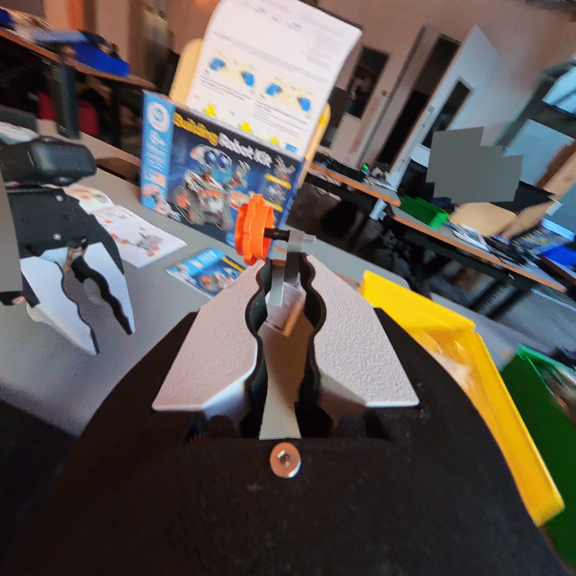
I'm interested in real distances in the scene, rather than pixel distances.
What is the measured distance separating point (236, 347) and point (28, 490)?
23.5 centimetres

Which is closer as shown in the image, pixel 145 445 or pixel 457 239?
pixel 145 445

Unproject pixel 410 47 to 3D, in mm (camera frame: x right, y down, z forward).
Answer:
(1595, -3150, 3258)

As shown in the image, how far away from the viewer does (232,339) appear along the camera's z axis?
8.3 centimetres

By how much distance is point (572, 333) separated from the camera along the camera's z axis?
3041 mm

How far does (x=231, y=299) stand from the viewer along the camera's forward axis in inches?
3.95

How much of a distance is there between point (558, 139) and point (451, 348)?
446.4 centimetres

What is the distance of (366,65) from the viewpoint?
11.494 ft

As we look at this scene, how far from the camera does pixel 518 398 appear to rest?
1.421 feet

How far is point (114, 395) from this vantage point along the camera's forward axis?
0.067 m

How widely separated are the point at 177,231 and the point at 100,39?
7.993 feet

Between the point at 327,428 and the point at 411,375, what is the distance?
265 mm

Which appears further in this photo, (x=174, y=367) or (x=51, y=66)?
(x=51, y=66)

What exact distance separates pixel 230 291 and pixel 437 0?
196.40 inches

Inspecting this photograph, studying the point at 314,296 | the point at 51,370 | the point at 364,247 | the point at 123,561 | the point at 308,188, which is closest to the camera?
the point at 123,561

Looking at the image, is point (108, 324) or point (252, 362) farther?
point (108, 324)

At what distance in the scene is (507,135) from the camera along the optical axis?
346.0 centimetres

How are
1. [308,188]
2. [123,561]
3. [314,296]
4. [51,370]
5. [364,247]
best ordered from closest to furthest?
[123,561], [314,296], [51,370], [364,247], [308,188]

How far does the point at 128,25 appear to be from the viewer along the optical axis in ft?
15.841

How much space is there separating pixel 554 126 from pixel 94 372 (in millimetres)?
5018

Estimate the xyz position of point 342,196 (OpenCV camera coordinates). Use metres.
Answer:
(0.372, -0.629, 1.736)

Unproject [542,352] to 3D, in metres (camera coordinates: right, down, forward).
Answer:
(0.716, 0.180, 0.727)

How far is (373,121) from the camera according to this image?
370.8cm
